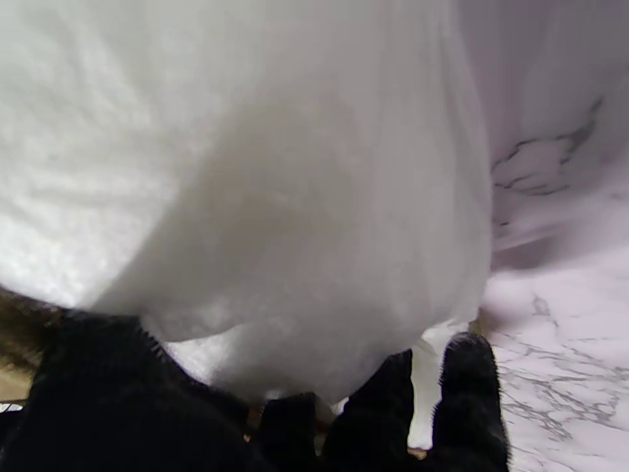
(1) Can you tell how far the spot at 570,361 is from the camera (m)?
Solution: approximately 0.198 meters
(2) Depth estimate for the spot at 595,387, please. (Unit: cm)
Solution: approximately 21.0 centimeters
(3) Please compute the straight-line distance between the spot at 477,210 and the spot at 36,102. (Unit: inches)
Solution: approximately 4.6 inches
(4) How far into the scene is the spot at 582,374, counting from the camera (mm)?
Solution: approximately 204 millimeters
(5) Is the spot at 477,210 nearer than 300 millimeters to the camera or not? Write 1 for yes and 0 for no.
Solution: 1
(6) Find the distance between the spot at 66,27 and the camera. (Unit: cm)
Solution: approximately 6.6 centimeters
